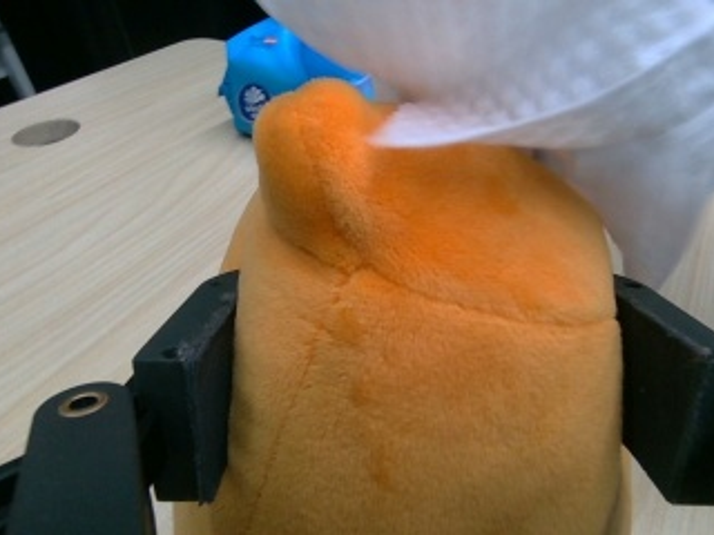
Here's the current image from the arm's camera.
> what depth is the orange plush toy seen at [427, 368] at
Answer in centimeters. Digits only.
6.6
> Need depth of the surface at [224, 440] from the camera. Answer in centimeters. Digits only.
7.7
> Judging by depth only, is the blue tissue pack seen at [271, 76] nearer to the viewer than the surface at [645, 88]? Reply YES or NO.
NO
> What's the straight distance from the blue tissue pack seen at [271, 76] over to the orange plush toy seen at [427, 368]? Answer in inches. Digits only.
12.1
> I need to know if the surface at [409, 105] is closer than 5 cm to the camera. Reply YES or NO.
NO
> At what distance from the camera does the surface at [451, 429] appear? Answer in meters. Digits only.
0.064
